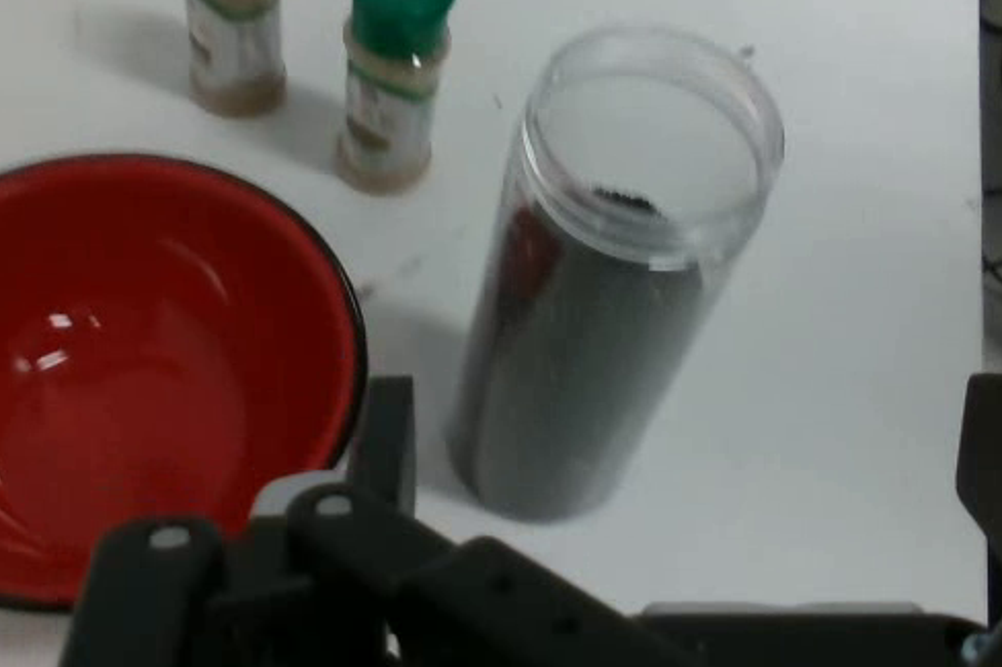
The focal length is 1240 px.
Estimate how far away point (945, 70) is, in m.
0.57
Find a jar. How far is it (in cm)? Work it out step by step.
Pixel: (617, 276)
Endpoints: (493, 237), (708, 314)
Apparent size = √((708 - 493)² + (314 - 237)²) = 228 px
True size ≈ 5.9 cm
Distance = focal length × true size / apparent size = 1240 × 5.9 / 228 = 32.1 cm
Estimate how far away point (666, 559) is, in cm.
42.5
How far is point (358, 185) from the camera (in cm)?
48.8
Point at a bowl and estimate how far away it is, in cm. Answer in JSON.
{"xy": [85, 364], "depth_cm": 42.9}
